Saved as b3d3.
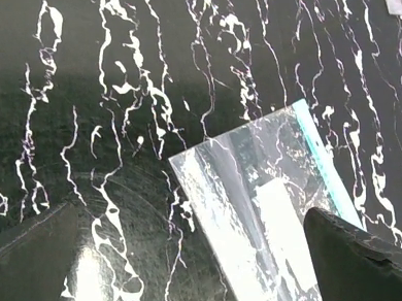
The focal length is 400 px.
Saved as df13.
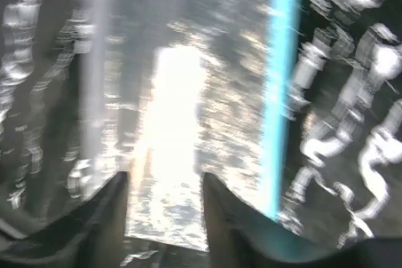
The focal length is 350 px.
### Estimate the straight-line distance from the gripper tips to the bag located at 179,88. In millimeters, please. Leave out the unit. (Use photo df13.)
152

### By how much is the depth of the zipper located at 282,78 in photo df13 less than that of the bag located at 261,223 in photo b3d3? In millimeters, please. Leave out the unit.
127

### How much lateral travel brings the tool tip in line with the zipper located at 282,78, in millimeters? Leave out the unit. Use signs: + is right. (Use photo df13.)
+88

